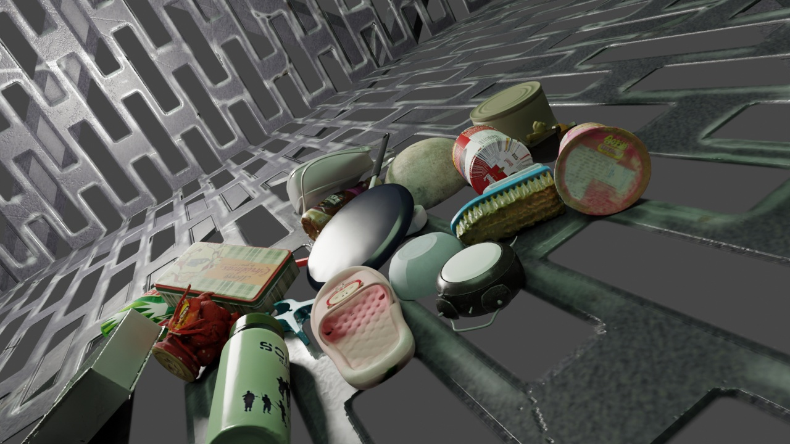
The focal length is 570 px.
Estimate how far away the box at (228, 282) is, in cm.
87.5
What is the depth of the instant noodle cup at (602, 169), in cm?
64.5
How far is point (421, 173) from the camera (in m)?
0.901
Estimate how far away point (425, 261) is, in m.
0.669
